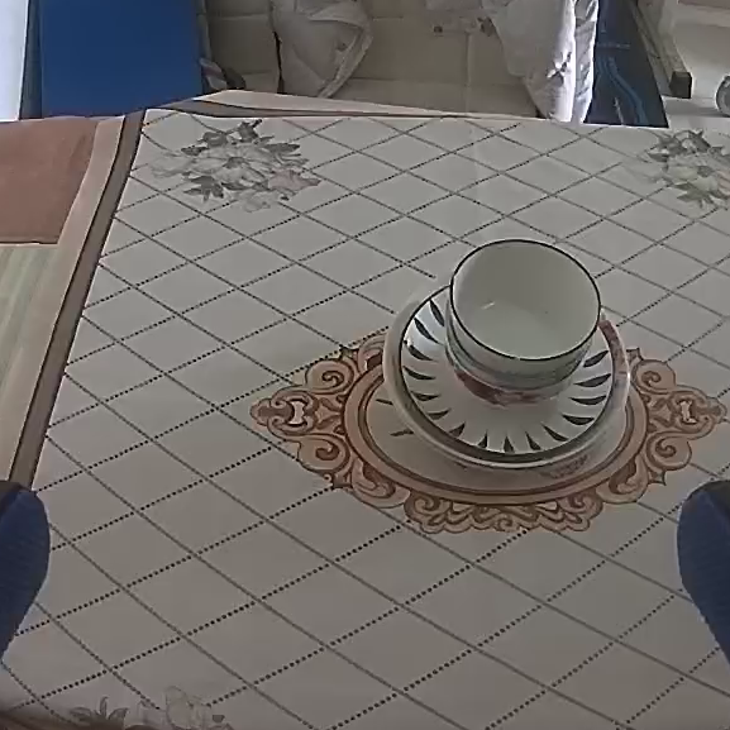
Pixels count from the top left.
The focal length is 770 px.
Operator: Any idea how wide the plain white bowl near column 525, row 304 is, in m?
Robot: 0.112
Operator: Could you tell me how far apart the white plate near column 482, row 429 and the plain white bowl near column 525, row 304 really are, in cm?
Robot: 10.9
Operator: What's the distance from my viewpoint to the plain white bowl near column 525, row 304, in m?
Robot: 0.574
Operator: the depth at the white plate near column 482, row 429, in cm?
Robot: 60.1
